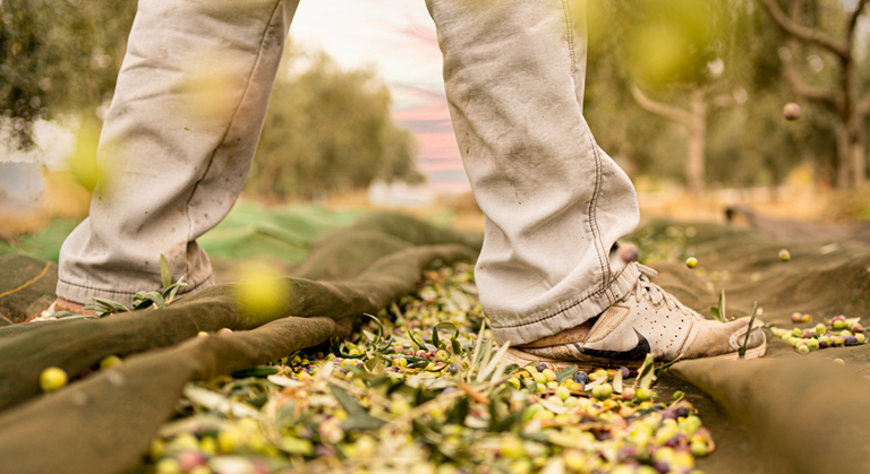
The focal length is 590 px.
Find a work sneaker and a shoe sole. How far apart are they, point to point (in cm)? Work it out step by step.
Work sneaker: pixel (642, 334), depth ~ 65.6 cm
Shoe sole: pixel (611, 362), depth ~ 66.7 cm
Gap across the image ~ 4.6 cm
Depth gap = 66.7 - 65.6 = 1.1 cm
Total distance = sqrt(gap across the image**2 + depth gap**2) = sqrt(4.6**2 + 1.1**2) = 4.7 cm
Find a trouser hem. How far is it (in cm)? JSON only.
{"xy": [116, 294], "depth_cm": 71.3}
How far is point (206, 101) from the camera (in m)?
0.747
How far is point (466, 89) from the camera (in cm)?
66.2
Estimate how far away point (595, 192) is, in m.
0.655
